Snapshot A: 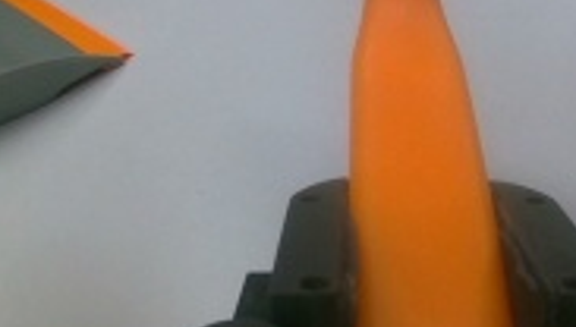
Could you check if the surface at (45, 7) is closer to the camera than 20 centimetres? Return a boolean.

False

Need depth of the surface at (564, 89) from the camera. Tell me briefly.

About 23.4 centimetres.

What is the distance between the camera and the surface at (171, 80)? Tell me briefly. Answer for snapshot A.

29.6 centimetres.

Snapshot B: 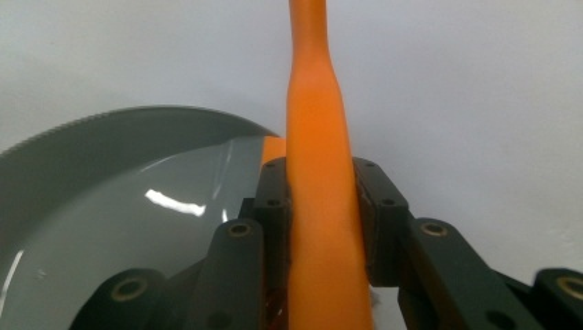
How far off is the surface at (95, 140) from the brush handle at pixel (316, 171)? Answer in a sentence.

It comes to 13.7 centimetres.

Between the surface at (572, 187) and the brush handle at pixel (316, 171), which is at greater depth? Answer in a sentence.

The surface at (572, 187) is further.

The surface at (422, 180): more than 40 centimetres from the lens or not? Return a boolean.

False

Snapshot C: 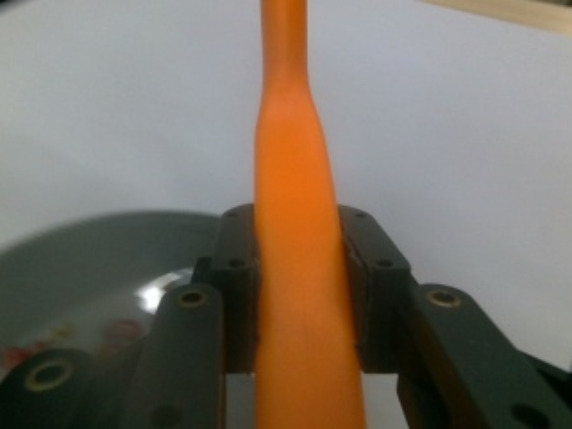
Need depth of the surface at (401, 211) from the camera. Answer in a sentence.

That's 20.1 centimetres.

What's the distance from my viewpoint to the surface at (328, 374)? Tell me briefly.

7.3 centimetres, roughly.

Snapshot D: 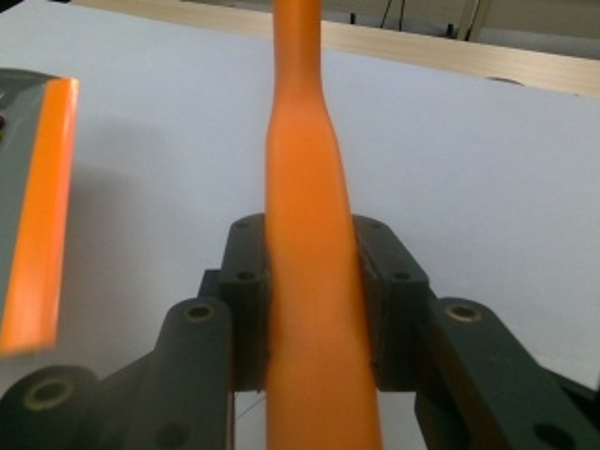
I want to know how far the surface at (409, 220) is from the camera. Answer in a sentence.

The surface at (409, 220) sits about 23.2 centimetres away.

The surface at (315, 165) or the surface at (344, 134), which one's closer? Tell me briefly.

The surface at (315, 165), I think.

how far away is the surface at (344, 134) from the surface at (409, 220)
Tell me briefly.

Roughly 8.6 centimetres in a straight line.

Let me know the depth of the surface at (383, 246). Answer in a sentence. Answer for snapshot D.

Its depth is about 9.1 centimetres.

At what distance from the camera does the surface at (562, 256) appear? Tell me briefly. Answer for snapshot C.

About 18.5 centimetres from the camera.

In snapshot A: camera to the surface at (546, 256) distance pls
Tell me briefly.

7.8 centimetres, roughly.

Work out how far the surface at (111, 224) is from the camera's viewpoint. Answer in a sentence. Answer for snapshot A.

Its depth is about 24.0 centimetres.

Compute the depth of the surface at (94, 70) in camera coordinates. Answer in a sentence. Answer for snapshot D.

It's 35.7 centimetres away.

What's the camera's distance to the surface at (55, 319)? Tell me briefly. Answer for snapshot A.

About 21.5 centimetres from the camera.

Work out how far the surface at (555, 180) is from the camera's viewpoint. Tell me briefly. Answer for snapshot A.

About 20.6 centimetres.

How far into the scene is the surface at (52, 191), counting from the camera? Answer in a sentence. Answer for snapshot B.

It's roughly 15.0 centimetres from the lens.

